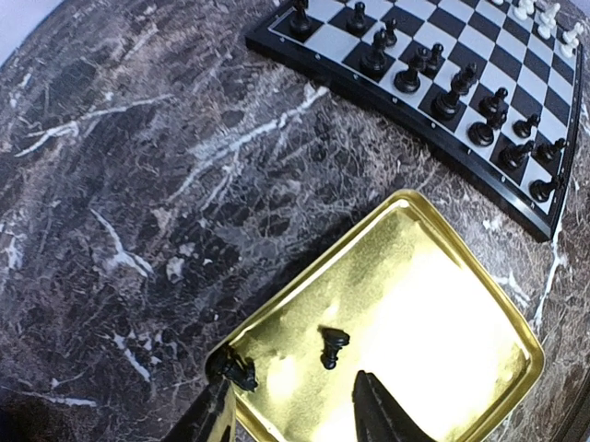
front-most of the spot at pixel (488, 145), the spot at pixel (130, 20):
the spot at pixel (488, 145)
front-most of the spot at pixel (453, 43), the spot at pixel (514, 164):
the spot at pixel (514, 164)
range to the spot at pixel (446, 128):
19 cm
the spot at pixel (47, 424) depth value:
17 cm
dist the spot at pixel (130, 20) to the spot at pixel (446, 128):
30 cm
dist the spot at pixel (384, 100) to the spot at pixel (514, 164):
10 cm
